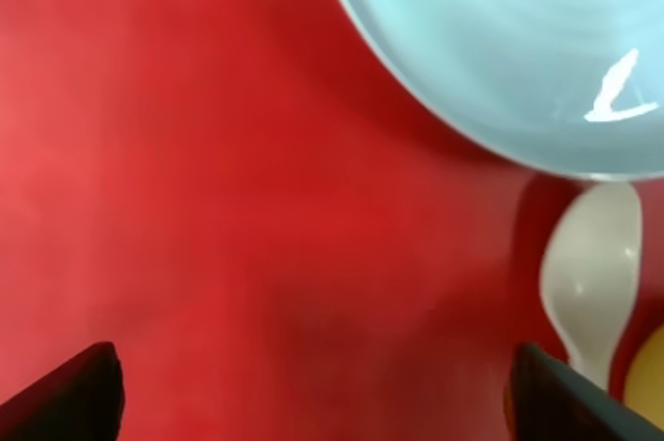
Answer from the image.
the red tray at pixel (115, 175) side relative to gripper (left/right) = left
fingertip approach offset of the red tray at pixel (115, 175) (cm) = 6.0
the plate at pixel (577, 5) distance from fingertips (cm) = 13.2
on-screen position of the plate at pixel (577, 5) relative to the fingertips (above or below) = above
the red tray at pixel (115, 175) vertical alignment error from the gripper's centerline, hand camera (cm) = up 0.8
